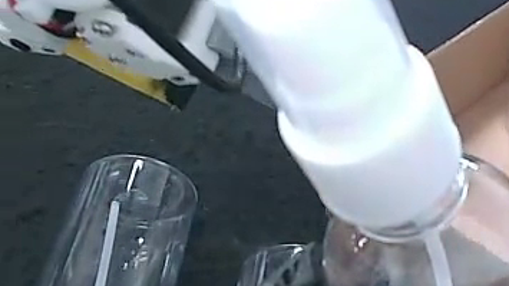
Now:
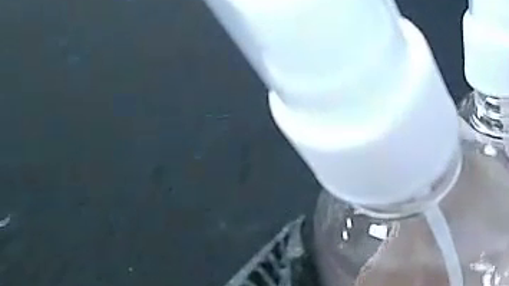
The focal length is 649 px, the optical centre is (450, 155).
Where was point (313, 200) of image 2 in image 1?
hidden
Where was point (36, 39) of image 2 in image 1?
out of view
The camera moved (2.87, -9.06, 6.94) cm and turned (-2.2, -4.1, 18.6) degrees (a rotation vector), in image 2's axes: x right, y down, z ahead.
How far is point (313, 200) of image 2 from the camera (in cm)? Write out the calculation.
Same point in image 1: hidden, so can't triangulate
Depth ≈ 29.8 cm
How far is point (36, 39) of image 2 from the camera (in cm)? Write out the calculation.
Same point in image 1: out of view, so can't triangulate
Depth ≈ 43.3 cm
